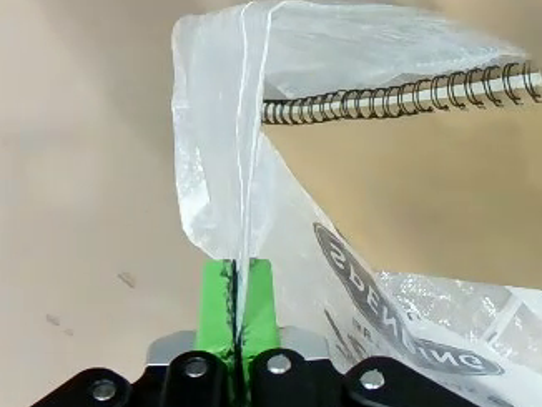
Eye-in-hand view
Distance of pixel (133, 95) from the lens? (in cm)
37.2cm
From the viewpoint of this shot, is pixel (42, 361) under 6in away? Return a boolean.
false
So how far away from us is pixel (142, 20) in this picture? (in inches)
14.4in
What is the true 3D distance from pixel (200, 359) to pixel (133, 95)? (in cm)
28.9cm
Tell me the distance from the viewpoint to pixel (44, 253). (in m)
0.377m
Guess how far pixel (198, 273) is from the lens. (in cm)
39.7cm
